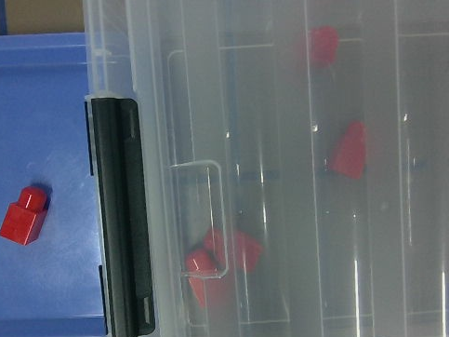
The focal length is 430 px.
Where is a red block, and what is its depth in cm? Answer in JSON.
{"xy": [25, 214], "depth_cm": 44.7}
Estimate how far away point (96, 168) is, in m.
0.304
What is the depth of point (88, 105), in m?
0.300
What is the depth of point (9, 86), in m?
0.458
